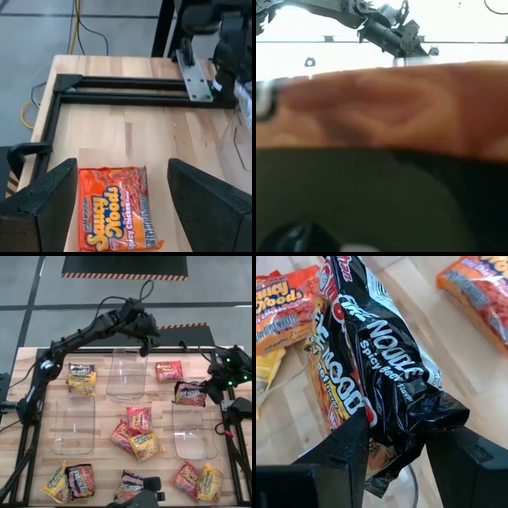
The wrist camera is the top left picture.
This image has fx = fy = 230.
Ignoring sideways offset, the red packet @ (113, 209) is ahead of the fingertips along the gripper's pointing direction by 17 centimeters.
